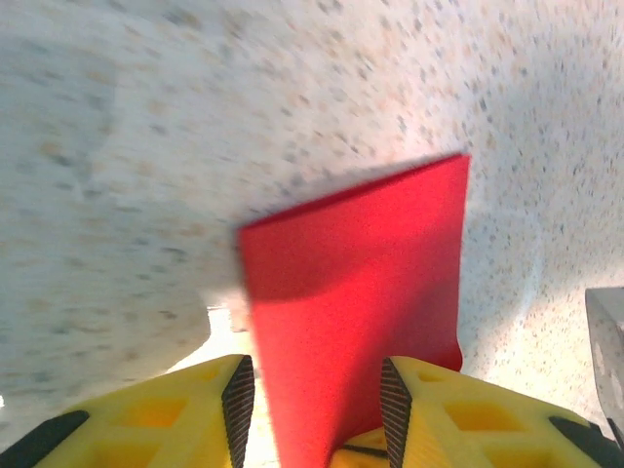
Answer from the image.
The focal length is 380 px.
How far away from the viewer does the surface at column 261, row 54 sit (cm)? around 8.8cm
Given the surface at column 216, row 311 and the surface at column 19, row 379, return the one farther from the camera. the surface at column 216, row 311
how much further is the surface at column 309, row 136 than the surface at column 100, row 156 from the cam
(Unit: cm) around 2.6cm
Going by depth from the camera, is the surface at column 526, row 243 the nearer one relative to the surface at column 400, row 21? nope
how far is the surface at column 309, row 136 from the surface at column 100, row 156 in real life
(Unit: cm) around 5.0cm
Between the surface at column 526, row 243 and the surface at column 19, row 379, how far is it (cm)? around 20.4cm
